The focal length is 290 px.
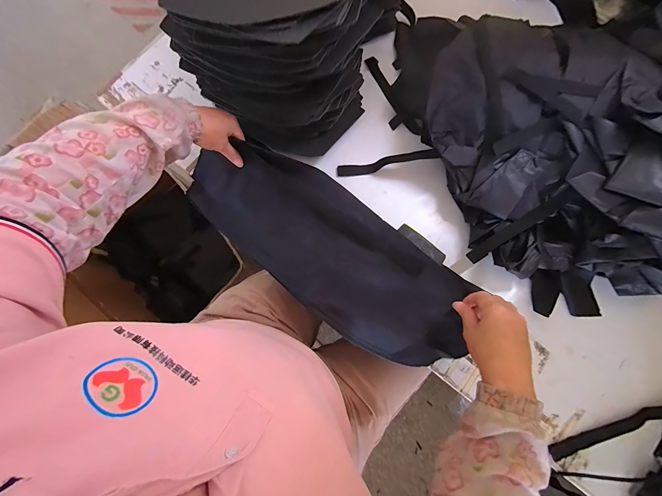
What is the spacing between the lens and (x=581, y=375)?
1.609 feet

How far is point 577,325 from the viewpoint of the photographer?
0.506m

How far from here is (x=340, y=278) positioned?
50.1cm

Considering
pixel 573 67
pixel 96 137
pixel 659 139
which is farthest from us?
pixel 573 67

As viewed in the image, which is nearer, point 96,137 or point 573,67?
point 96,137

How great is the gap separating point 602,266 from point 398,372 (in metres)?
0.385

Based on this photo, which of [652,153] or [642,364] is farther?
[642,364]

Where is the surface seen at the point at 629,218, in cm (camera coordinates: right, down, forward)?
(42.8, -4.2, 41.9)

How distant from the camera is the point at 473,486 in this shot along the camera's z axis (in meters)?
0.305

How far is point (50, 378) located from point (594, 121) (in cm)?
69.3

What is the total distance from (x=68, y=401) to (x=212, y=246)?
41.03 inches

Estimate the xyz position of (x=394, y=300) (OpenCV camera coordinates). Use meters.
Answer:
(0.105, 0.088, 0.485)

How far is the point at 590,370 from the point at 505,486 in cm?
32.5

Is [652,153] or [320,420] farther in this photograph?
[652,153]

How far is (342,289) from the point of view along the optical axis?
1.639ft

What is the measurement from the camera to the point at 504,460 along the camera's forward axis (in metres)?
0.297

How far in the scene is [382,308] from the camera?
0.487 metres

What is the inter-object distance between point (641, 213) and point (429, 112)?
1.118ft

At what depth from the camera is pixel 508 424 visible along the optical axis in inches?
11.95

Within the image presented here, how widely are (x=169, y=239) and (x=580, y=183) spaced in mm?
1313

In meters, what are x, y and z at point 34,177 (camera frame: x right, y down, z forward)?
(-0.282, -0.067, 0.278)

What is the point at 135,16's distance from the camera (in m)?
1.510

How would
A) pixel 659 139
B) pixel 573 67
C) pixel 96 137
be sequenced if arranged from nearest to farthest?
pixel 96 137
pixel 659 139
pixel 573 67
